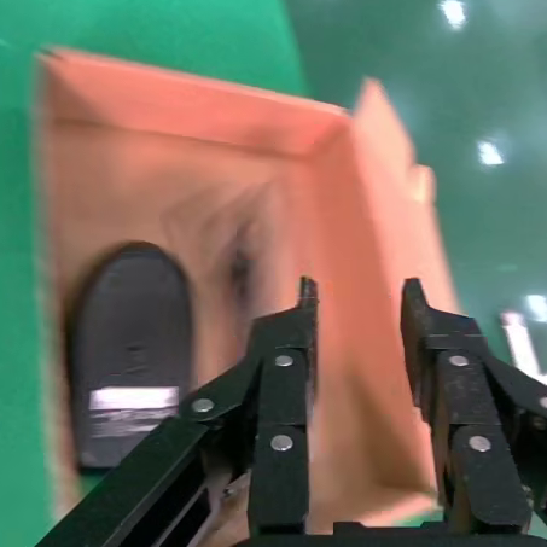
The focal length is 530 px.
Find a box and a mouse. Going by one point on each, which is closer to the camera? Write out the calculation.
Box: at (210, 122), depth ≈ 30.5 cm
Mouse: at (128, 353), depth ≈ 24.3 cm
Comparison: 24.3 < 30.5
Closer to the camera: mouse
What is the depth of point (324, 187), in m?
0.339
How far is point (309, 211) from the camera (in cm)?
34.3
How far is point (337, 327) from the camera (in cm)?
32.5
